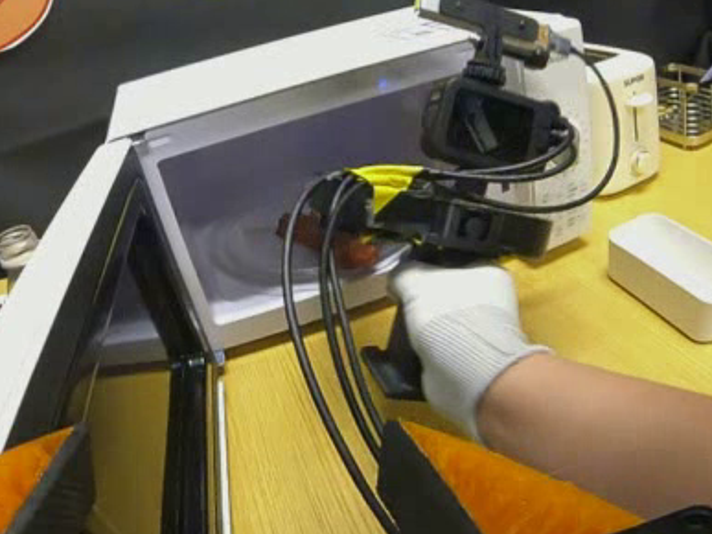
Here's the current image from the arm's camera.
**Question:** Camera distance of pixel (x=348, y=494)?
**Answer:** 36 cm

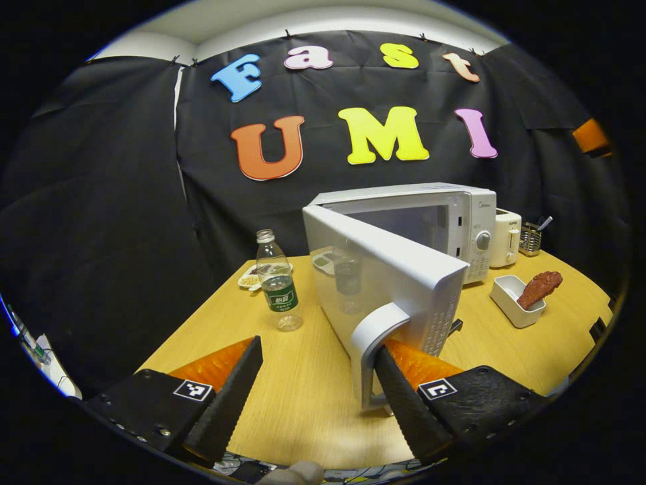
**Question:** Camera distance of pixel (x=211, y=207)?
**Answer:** 79 cm

